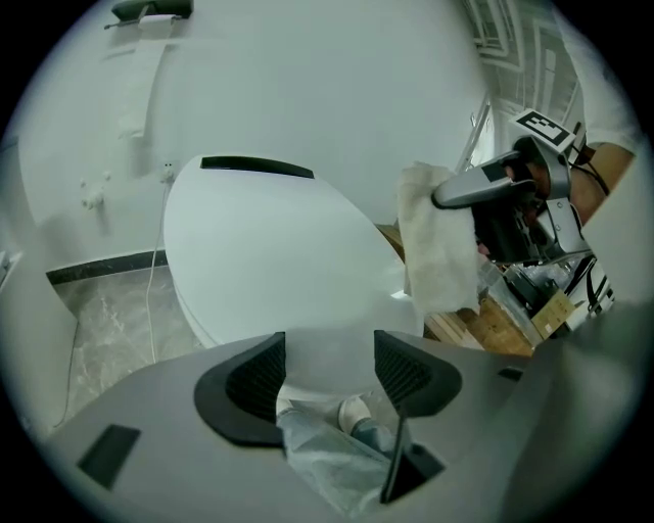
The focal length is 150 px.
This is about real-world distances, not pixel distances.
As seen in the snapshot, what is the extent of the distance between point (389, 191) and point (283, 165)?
0.977m

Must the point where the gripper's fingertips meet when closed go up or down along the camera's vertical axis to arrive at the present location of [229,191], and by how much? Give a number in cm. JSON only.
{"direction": "up", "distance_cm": 17.4}

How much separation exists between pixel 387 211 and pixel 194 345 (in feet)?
4.814

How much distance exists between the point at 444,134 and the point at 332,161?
1.214m

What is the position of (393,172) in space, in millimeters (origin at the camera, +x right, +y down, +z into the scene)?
(474, -638, 976)

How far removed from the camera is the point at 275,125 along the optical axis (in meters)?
0.475

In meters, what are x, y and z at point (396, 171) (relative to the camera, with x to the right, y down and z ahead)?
(0.504, -0.655, 0.983)

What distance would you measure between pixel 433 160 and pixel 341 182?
3.464 ft

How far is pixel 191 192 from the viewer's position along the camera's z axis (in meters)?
0.189

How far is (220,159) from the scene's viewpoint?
0.873 feet

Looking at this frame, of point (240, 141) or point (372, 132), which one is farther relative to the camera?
point (372, 132)

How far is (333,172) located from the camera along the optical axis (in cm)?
75.5

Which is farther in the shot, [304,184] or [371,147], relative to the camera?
[371,147]

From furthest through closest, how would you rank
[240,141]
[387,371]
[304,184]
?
[240,141], [304,184], [387,371]

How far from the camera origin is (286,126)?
497mm

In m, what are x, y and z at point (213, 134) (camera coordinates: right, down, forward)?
(-0.412, -0.452, 0.381)

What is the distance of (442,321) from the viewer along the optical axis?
702mm

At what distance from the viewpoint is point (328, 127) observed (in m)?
0.578

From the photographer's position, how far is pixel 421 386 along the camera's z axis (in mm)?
45

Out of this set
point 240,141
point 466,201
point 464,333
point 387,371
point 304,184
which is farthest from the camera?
point 464,333

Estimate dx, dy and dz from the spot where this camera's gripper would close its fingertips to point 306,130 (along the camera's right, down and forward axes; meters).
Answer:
(-0.103, -0.615, 0.435)

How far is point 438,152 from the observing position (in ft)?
3.522

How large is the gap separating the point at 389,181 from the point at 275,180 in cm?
98.4

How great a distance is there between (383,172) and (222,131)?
938mm

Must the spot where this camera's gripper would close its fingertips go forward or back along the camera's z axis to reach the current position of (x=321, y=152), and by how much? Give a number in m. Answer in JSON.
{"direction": "forward", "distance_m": 0.540}

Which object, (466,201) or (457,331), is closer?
(466,201)

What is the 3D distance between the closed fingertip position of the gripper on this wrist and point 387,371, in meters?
0.046
